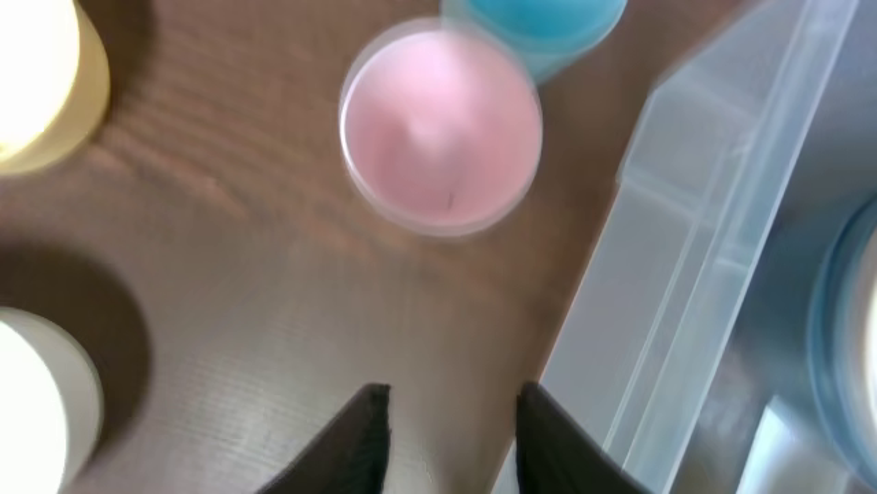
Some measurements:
(1) If a scanner moves across this frame left to right, which of the pale yellow cup at column 34, row 144 or the pink cup at column 440, row 100 gets scanned earlier?
Solution: The pale yellow cup.
(2) If you number the objects in this photo along a horizontal line so that the pink cup at column 440, row 100 gets a larger number than the pale yellow cup at column 34, row 144, do you start counting from the right or left?
Solution: Left.
